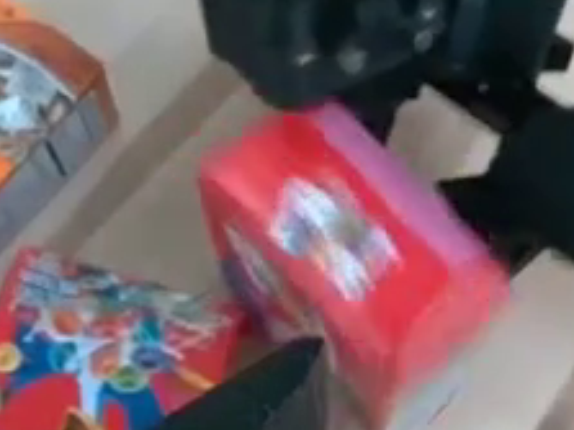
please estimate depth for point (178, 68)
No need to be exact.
14 in
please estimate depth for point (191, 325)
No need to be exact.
11 in
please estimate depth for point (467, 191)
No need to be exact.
10 in
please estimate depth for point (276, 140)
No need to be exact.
9 in
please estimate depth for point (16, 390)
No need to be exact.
10 in
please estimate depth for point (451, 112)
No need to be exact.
14 in
